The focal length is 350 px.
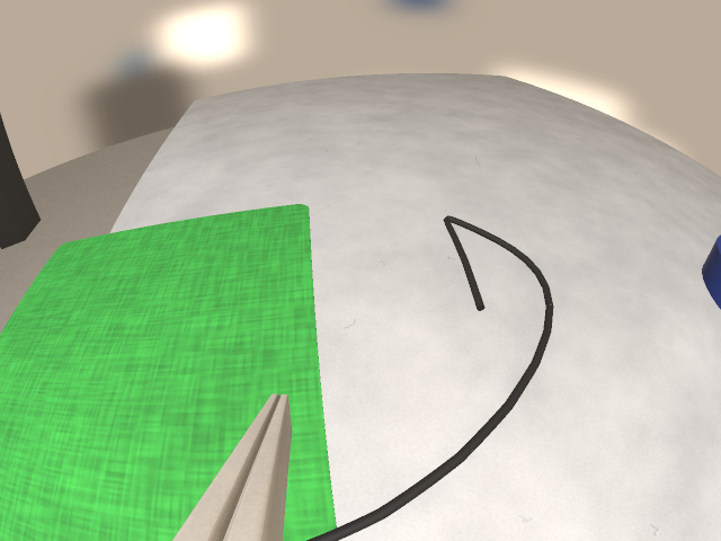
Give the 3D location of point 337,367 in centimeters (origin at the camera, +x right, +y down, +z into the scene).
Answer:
(-0.9, 3.7, 13.0)

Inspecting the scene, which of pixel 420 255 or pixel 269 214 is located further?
pixel 269 214

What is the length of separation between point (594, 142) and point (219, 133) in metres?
0.466

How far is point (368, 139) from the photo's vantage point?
32.9 centimetres

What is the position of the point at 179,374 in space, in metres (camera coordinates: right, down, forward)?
(-0.073, 0.042, 0.125)

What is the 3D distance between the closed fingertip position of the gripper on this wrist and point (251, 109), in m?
0.487

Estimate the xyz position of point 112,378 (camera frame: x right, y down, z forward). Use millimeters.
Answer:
(-107, 47, 121)

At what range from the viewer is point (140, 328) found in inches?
5.66

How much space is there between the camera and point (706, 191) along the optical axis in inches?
10.67

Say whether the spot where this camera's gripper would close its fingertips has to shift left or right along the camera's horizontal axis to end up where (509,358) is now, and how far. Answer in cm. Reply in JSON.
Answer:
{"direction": "right", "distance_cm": 8.2}

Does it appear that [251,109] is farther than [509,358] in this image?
Yes

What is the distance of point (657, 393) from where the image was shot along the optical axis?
0.345 feet

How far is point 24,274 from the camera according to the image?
1.536 meters

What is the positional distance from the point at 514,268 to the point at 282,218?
0.139 metres

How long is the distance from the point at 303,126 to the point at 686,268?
1.272 ft

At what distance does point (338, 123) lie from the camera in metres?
0.378

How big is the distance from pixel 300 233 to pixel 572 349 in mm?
154

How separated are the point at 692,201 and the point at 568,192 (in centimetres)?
17.9

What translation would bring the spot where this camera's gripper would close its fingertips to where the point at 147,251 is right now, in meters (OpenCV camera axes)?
(-0.111, -0.053, 0.096)

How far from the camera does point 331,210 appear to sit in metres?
0.221

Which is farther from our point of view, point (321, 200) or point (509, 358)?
point (321, 200)

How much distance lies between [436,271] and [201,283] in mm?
120

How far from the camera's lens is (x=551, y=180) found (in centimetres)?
25.6

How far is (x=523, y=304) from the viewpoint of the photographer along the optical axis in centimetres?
15.1
